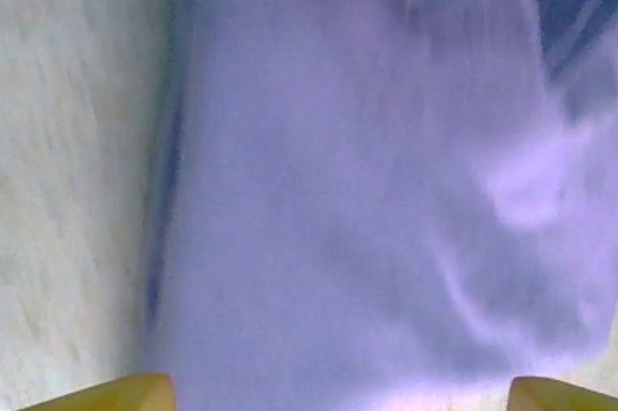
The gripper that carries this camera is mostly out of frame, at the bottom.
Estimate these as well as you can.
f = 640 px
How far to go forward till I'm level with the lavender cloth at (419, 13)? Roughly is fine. I'd say 13 centimetres.
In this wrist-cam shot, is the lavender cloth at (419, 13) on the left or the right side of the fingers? Right, as far as I can tell.
